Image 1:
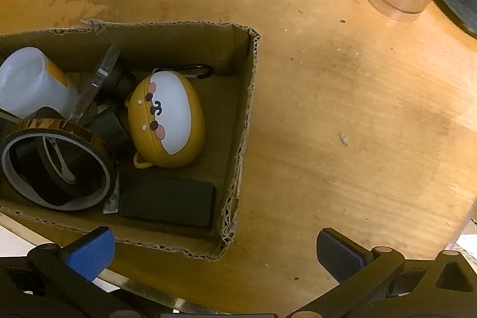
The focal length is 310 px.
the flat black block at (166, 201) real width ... 3 cm
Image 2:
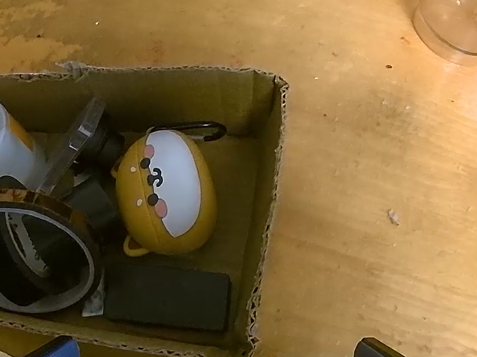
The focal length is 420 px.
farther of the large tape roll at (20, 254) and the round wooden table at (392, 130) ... the round wooden table
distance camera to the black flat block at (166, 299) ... 23 cm
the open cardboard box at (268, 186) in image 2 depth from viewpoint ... 19 cm
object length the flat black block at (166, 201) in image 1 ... 7 cm
